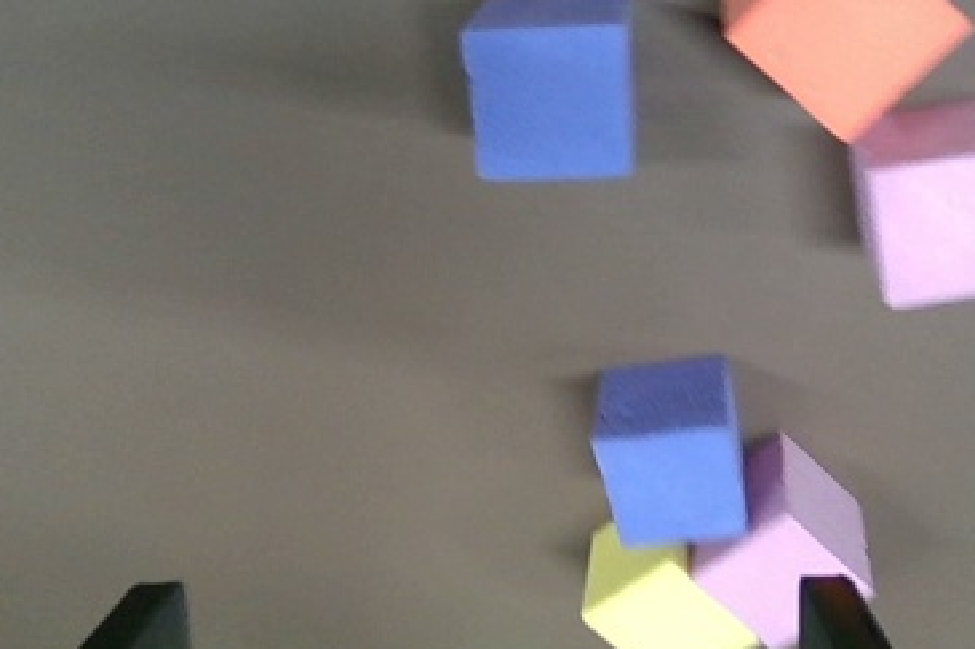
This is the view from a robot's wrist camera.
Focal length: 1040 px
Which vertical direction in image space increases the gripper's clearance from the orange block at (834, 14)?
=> down
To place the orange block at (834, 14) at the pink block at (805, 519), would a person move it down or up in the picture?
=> down
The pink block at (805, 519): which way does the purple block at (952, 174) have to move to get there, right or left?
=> left
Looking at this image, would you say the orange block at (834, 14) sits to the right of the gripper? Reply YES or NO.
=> YES
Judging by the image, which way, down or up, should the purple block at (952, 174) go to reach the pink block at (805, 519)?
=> down
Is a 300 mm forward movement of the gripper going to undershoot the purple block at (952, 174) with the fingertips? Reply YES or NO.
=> NO
